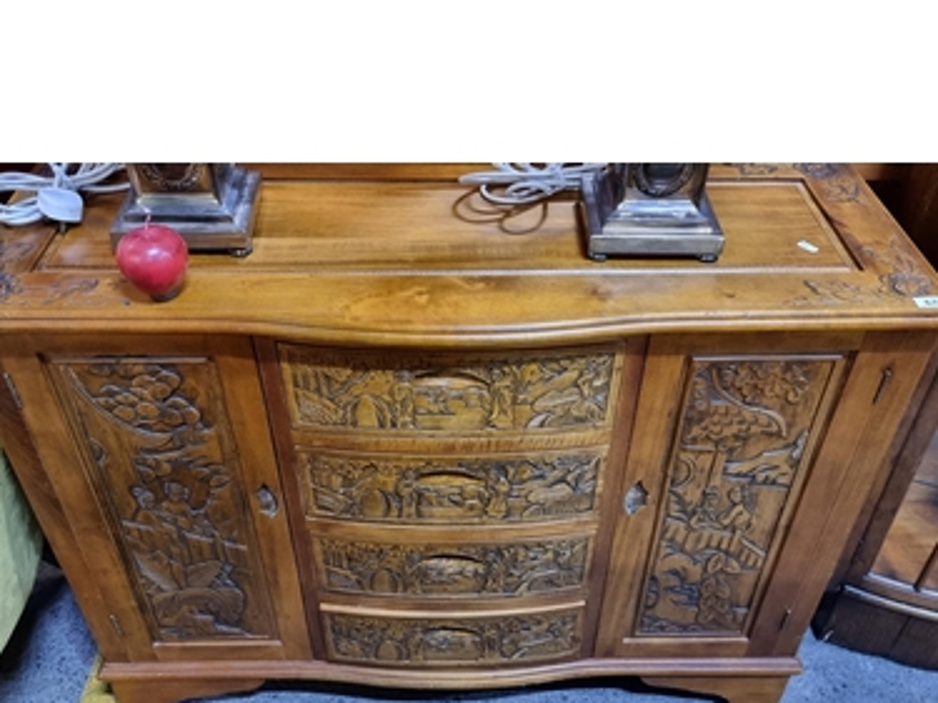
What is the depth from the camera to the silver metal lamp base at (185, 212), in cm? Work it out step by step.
Edge pixels: (117, 213), (255, 224)
Physical span parallel to the image plane: about 14.2 cm
Span in the image = sqrt((255 - 117)^2 + (224 - 213)^2) = 138 px
Focal length: about 800 px
Depth = focal length * physical span / span in the image = 800 * 14.2 / 138 = 82.3 cm
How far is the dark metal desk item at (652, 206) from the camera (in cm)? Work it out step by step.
Edge pixels: (580, 213), (715, 213)
Physical span parallel to the image plane: about 13.8 cm
Span in the image = 715 - 580 = 135 px
Depth = focal length * physical span / span in the image = 800 * 13.8 / 135 = 81.8 cm
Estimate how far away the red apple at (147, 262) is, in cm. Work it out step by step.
Edge pixels: (154, 223), (154, 301)
Physical span parallel to the image plane: about 7.3 cm
Span in the image = 301 - 223 = 78 px
Depth = focal length * physical span / span in the image = 800 * 7.3 / 78 = 74.9 cm
